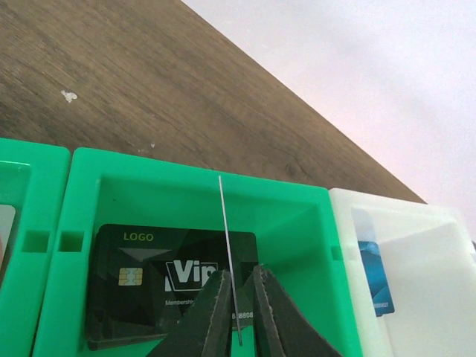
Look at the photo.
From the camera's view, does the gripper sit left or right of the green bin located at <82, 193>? right
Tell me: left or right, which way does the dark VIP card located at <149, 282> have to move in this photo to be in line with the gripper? right
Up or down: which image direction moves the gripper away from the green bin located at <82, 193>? down
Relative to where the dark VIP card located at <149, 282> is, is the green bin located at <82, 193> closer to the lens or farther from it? closer
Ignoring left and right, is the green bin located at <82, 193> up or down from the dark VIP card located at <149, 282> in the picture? up
